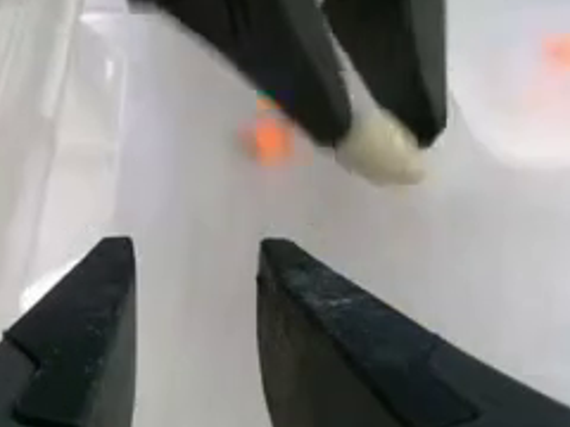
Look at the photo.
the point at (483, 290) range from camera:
0.345 m
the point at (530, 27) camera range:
0.508 m
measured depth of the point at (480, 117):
0.432 m
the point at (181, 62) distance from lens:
0.426 m
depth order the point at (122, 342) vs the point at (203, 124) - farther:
The point at (203, 124)
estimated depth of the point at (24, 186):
0.339 m
